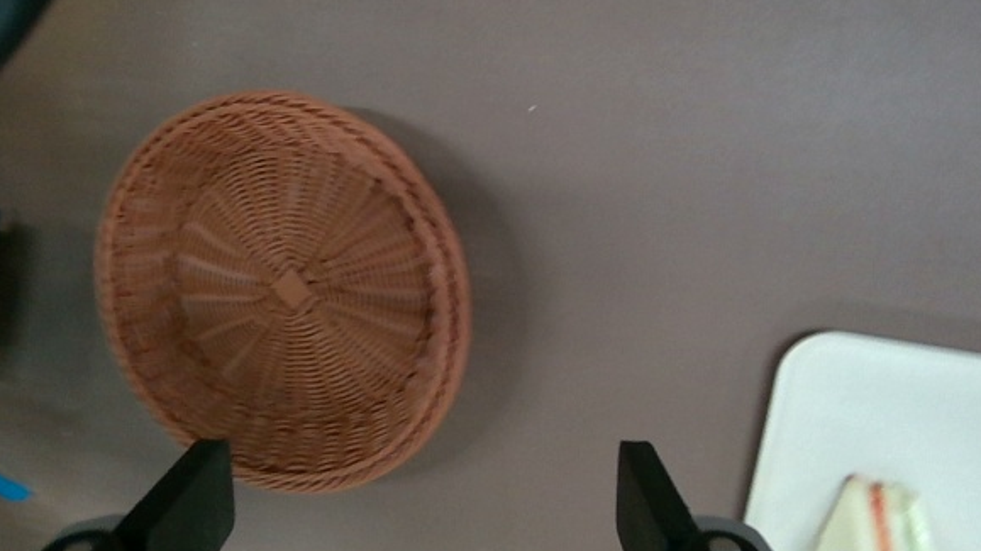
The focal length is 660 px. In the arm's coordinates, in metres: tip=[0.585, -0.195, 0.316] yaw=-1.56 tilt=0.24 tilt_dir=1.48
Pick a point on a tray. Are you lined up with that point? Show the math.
Tray: at (900, 443)
Spot straight below the gripper: (563, 251)
Offset right in the picture ≈ 0.225 m
Offset up in the picture ≈ -0.123 m
Picture right, in the arm's axes = (cos(yaw), sin(yaw)) = (cos(-1.56), sin(-1.56)) = (0.011, -1.000)
Picture up, in the arm's axes = (-sin(yaw), cos(yaw)) = (1.000, 0.011)
Move = offset right × picture right + offset up × picture up = 0.225 × (0.011, -1.000) + (-0.123) × (1.000, 0.011) = (-0.121, -0.226) m
New position = tip + move = (0.585, -0.195) + (-0.121, -0.226) = (0.464, -0.421) m
Length of the move = √((-0.121)² + (-0.226)²) = 0.256 m
Lined up (within 0.02 m)? 0.256 ≥ 0.02, so no
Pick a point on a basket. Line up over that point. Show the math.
Basket: at (278, 290)
Spot straight below the gripper: (563, 251)
Offset right in the picture ≈ -0.217 m
Offset up in the picture ≈ -0.036 m
Picture right, in the arm's axes = (cos(yaw), sin(yaw)) = (cos(-1.56), sin(-1.56)) = (0.011, -1.000)
Picture up, in the arm's axes = (-sin(yaw), cos(yaw)) = (1.000, 0.011)
Move = offset right × picture right + offset up × picture up = -0.217 × (0.011, -1.000) + (-0.036) × (1.000, 0.011) = (-0.038, 0.217) m
New position = tip + move = (0.585, -0.195) + (-0.038, 0.217) = (0.547, 0.022) m
Length of the move = √((-0.038)² + 0.217²) = 0.220 m
Lined up to begin with (within 0.02 m)? 0.220 ≥ 0.02, so no
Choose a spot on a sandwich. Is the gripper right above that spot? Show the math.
Sandwich: at (892, 524)
Spot straight below the gripper: (563, 251)
Offset right in the picture ≈ 0.216 m
Offset up in the picture ≈ -0.169 m
Picture right, in the arm's axes = (cos(yaw), sin(yaw)) = (cos(-1.56), sin(-1.56)) = (0.011, -1.000)
Picture up, in the arm's axes = (-sin(yaw), cos(yaw)) = (1.000, 0.011)
Move = offset right × picture right + offset up × picture up = 0.216 × (0.011, -1.000) + (-0.169) × (1.000, 0.011) = (-0.167, -0.218) m
New position = tip + move = (0.585, -0.195) + (-0.167, -0.218) = (0.418, -0.413) m
Length of the move = √((-0.167)² + (-0.218)²) = 0.275 m
Lined up (within 0.02 m)? 0.275 ≥ 0.02, so no
